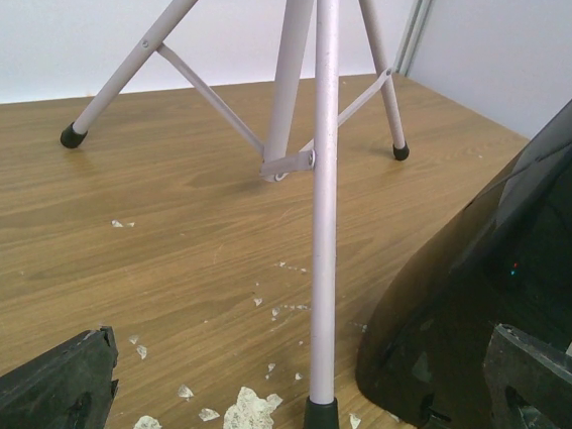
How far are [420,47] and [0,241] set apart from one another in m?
0.814

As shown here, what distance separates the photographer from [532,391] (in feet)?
0.246

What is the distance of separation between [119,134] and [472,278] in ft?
1.307

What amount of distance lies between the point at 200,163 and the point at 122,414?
26.6 centimetres

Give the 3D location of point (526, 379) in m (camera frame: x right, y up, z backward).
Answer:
(0.048, -0.033, -0.077)

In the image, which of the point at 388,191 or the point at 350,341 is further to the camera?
the point at 388,191

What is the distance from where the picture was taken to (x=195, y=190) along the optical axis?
0.385 m

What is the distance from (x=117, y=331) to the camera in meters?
0.254

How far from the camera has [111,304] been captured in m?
0.269

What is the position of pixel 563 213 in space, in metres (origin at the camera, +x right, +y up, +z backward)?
(0.110, 0.000, -0.152)

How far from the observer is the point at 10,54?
1.490 feet

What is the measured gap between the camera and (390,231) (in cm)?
38.2

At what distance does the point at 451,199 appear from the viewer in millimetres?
449

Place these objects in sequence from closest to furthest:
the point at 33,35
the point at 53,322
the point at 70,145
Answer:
the point at 53,322
the point at 70,145
the point at 33,35

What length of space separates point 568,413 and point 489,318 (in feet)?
0.413

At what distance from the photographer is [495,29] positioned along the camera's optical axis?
69.1 centimetres

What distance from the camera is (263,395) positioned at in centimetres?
23.6

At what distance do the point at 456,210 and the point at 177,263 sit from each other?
302 millimetres

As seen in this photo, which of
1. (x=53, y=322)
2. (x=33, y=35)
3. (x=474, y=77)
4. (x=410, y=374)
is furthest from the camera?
(x=474, y=77)

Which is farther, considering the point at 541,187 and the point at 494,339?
the point at 541,187

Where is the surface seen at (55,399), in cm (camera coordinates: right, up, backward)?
(-4.3, -3.5, -7.5)

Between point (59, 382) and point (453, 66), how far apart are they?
857 mm

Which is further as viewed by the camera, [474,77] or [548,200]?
[474,77]
